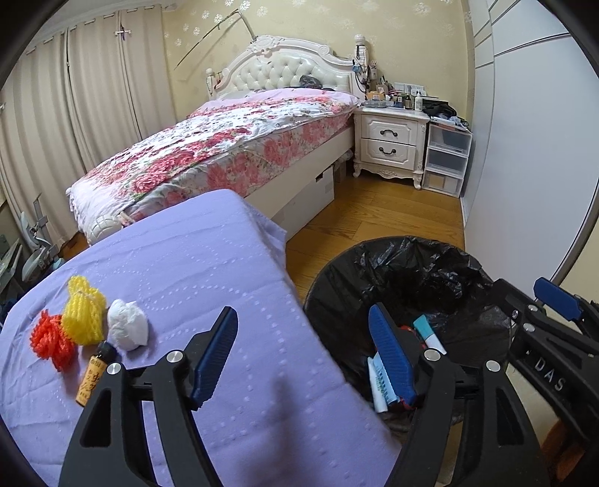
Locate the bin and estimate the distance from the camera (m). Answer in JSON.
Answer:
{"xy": [374, 251], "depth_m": 0.323}

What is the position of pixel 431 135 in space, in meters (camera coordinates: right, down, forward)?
(0.889, -0.798, 1.254)

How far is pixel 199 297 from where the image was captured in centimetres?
18.7

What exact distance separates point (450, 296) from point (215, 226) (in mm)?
348

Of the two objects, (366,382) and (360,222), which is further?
(360,222)

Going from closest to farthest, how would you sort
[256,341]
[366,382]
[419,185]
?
[256,341] < [366,382] < [419,185]

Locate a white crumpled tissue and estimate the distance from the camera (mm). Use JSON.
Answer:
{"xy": [127, 330], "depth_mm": 138}

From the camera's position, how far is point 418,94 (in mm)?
1296

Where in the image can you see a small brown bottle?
(96, 375)

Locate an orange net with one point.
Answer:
(51, 339)

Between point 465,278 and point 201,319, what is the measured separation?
1.109 ft

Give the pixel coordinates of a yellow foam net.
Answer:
(82, 318)

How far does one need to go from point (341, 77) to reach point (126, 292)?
206.8 centimetres

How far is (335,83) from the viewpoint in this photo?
5.132 ft

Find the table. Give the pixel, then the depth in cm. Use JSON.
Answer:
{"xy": [210, 262], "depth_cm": 22.0}

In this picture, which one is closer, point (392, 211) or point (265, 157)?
point (265, 157)

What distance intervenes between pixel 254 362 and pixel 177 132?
148.1 cm

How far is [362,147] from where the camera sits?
1.520m

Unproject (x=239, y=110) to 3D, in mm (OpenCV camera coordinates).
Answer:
(-465, -1032, 1405)

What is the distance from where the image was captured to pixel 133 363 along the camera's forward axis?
0.455ft

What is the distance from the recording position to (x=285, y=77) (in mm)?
1681

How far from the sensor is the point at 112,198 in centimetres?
42.3

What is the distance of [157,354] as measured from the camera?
14.7 centimetres
